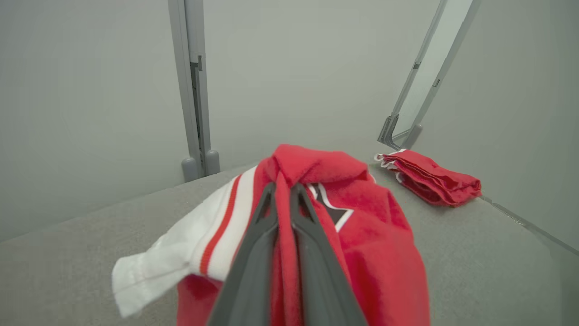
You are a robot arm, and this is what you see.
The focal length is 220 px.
Of the surface at x=465, y=230 and the surface at x=230, y=146, which sits deeper in the scene? Return JSON.

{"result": "surface at x=230, y=146"}

Of the surface at x=434, y=258 and the surface at x=521, y=87, which sits deeper in the scene? Return JSON.

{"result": "surface at x=521, y=87"}

Of the surface at x=256, y=135 and the surface at x=434, y=19, which sits deeper in the scene? Return JSON.

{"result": "surface at x=434, y=19"}

Need depth of the surface at x=166, y=19 from the camera. In cm, please. Return JSON.

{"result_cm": 42.7}

